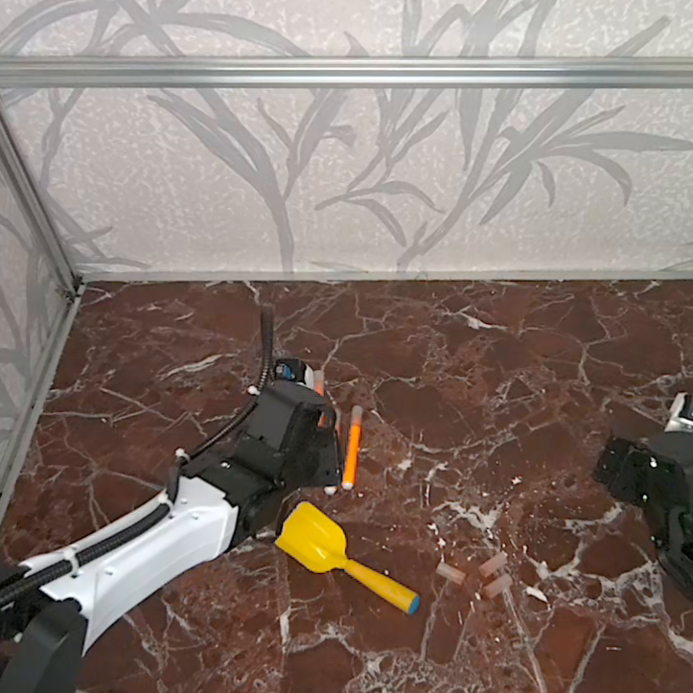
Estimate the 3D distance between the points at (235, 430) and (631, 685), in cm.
54.9
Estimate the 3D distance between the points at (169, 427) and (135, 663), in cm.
32.8
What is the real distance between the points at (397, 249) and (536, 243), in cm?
24.4
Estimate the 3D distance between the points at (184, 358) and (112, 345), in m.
0.12
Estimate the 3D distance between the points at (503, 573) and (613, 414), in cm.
31.3
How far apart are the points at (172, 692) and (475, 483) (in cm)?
46.2
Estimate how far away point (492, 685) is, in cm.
81.9
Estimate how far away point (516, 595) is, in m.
0.89
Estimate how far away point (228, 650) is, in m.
0.84
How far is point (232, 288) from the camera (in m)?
1.23
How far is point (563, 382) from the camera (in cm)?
109.9
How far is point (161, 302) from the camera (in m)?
1.20
